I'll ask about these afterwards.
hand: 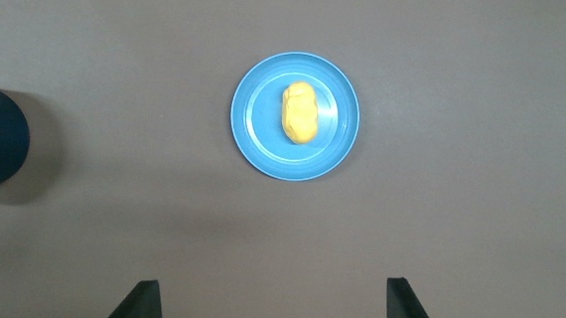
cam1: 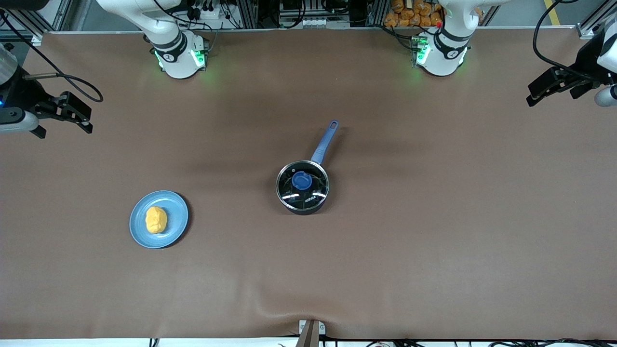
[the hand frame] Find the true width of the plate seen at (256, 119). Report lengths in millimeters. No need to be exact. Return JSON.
{"estimate_mm": 200}

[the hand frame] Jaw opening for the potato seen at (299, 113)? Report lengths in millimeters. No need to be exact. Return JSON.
{"estimate_mm": 53}

